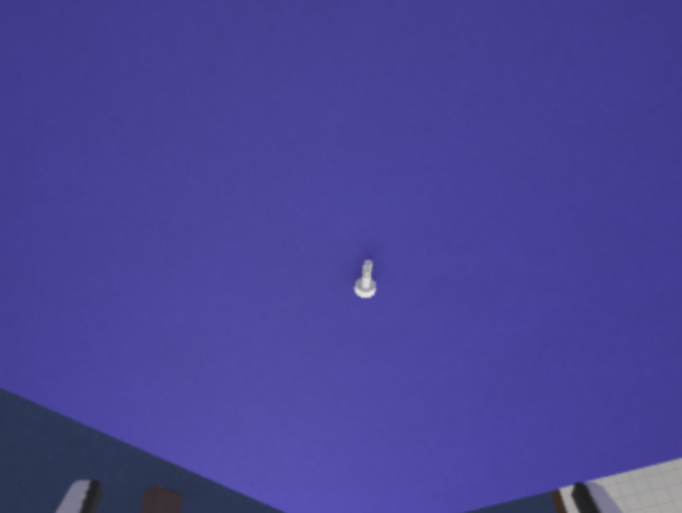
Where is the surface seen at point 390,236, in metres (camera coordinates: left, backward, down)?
(-0.027, -0.332, -0.011)

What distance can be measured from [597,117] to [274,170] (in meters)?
0.15

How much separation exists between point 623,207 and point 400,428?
26.9cm

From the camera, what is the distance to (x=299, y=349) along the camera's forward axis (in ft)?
1.35

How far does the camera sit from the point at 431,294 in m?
0.38

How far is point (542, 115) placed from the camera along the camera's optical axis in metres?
0.28

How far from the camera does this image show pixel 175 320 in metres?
0.38

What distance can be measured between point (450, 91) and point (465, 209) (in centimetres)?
7.6

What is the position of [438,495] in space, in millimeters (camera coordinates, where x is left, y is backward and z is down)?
(-100, -632, 248)

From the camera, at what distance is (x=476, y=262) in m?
0.35

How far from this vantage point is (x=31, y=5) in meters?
0.22

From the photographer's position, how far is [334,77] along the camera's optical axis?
0.26 m

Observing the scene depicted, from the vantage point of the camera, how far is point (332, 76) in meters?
0.25

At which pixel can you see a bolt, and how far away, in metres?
(366,281), 0.347 metres

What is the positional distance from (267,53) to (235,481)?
0.46 m
